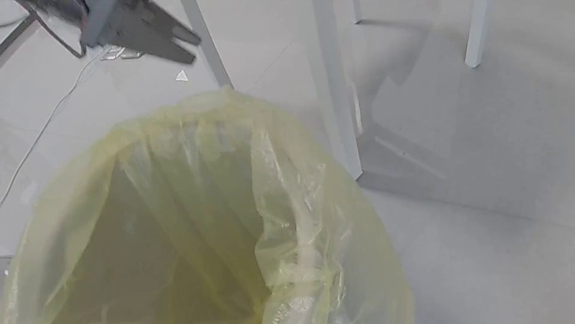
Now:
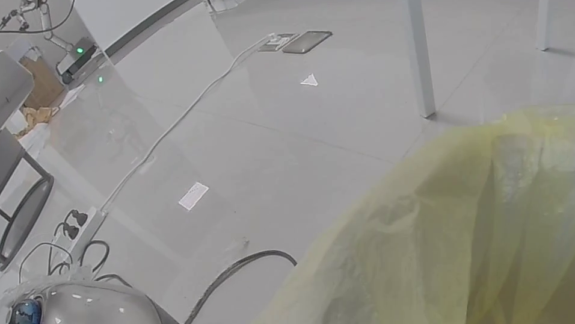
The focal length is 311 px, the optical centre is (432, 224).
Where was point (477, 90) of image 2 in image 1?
[282, 72]
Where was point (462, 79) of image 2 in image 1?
[271, 63]
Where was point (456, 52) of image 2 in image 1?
[273, 37]
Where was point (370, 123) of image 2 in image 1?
hidden
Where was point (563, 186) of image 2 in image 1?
[187, 161]
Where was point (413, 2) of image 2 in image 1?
[192, 5]
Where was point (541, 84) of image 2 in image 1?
[345, 57]
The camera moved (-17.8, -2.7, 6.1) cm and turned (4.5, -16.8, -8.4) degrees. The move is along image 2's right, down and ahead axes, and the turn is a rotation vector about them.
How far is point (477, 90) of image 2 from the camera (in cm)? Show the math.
Match in image 1: (282, 72)
Lens distortion: too large to triangulate
Estimated depth: about 60.5 cm
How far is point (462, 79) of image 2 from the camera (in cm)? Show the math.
Match in image 1: (271, 63)
Lens distortion: too large to triangulate
Estimated depth: about 63.5 cm
